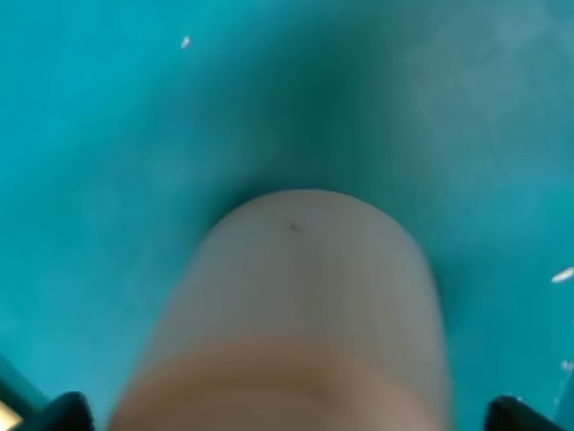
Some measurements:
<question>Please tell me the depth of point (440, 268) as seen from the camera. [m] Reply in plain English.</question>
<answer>Roughly 0.158 m.</answer>
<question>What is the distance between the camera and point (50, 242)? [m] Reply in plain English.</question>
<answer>Approximately 0.170 m.</answer>
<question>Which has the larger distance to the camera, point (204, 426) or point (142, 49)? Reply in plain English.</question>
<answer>I think point (142, 49).</answer>
